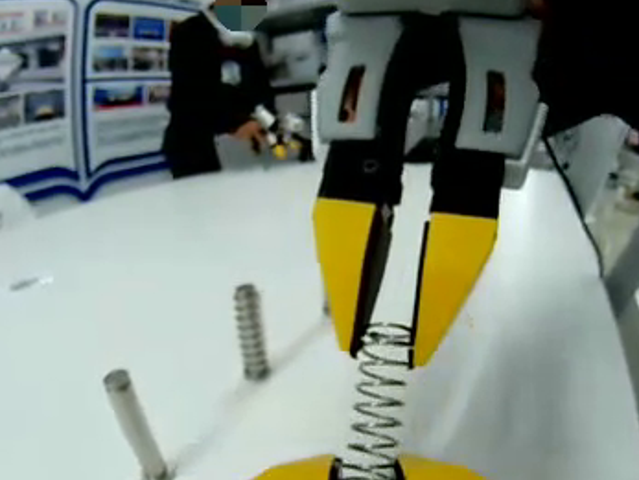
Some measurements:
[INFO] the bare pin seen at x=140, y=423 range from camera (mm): 134
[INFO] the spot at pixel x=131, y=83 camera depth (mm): 2134
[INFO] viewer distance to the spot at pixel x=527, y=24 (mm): 113
